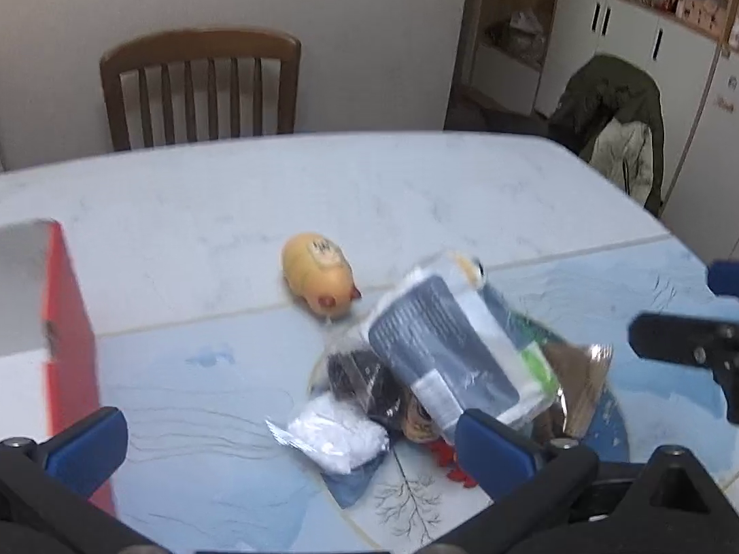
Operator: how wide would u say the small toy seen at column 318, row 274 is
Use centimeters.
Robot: Something like 4.8 centimeters.
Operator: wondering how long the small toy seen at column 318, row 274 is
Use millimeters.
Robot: Best guess, 72 millimeters.
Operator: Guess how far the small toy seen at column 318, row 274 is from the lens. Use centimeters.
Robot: Maybe 37.0 centimeters.
